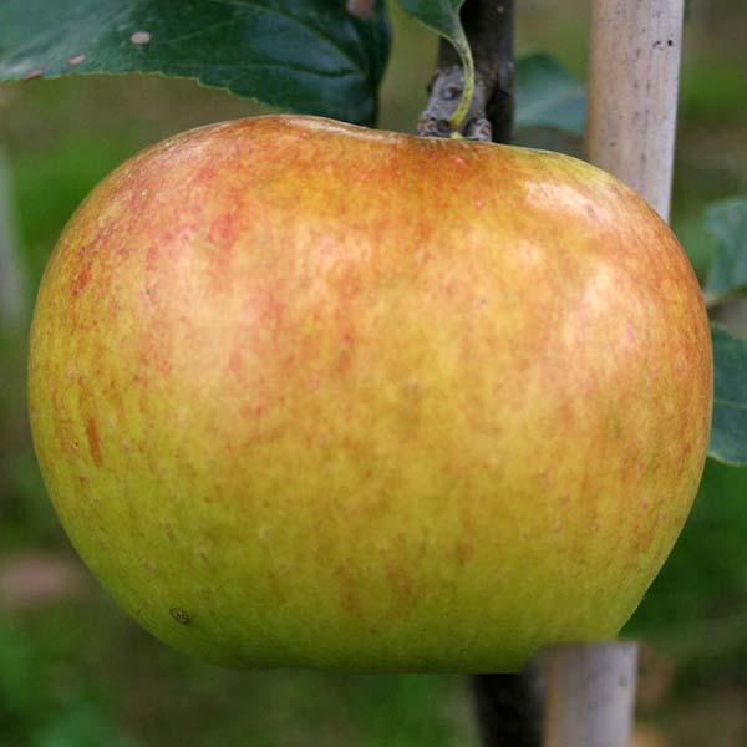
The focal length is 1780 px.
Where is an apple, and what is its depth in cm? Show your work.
Location: (369, 395)
Edges: (30, 365), (707, 425)
Span in the image = √((707 − 30)² + (425 − 365)²) = 680 px
Actual span ≈ 7.6 cm
Distance from the camera = focal length × actual span / span in the image = 1780 × 7.6 / 680 = 19.9 cm
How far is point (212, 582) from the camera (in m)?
0.203
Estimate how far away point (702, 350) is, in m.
0.209
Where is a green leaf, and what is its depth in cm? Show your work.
Location: (548, 95)
Edges: (518, 60), (580, 133)
Span in the image = √((580 − 518)² + (133 − 60)²) = 96 px
Actual span ≈ 1.6 cm
Distance from the camera = focal length × actual span / span in the image = 1780 × 1.6 / 96 = 29.7 cm
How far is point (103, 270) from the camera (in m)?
0.206
